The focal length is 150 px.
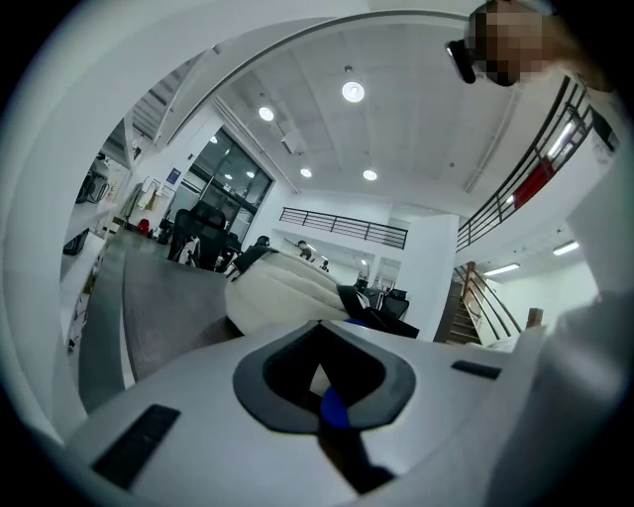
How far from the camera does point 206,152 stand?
13.239 feet

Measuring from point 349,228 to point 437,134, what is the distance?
4761 millimetres

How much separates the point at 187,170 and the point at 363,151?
6.213 m

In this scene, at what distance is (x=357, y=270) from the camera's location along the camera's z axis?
7.796 m

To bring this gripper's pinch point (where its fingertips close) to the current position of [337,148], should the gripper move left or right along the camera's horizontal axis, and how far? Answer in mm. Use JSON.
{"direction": "right", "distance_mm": 798}

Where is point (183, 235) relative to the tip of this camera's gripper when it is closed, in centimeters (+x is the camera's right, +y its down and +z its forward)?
(-105.4, -15.2, 82.8)

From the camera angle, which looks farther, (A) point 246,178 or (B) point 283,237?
(B) point 283,237

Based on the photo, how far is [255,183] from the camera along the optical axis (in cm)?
632.3

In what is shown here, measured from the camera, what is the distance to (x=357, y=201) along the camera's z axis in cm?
676.0

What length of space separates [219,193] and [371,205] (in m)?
6.469

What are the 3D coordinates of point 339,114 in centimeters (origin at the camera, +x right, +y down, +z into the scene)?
(73.6, -448.7, 399.0)

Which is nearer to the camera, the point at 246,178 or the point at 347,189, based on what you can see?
the point at 246,178

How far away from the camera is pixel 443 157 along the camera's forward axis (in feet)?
12.434

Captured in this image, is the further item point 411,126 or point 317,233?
point 317,233

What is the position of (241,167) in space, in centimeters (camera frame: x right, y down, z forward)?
(-322.7, -340.1, 549.3)

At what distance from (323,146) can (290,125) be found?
1.564 m

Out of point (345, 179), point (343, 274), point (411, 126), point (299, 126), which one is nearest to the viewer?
point (411, 126)

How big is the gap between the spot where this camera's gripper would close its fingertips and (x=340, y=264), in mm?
8233

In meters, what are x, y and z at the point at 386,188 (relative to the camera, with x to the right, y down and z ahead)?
(3.195, -2.730, 6.247)

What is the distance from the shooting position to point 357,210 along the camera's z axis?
657.0cm

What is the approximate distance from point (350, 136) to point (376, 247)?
434.5 cm

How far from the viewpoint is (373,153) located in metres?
4.984

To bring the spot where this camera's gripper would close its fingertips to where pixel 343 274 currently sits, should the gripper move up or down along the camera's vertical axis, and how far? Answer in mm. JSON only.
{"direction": "down", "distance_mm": 1415}

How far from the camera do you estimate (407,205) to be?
6.051 meters

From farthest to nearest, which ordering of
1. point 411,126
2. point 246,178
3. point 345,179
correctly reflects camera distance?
point 345,179 > point 246,178 > point 411,126

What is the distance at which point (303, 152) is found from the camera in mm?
5998

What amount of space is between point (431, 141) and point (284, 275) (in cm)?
610.8
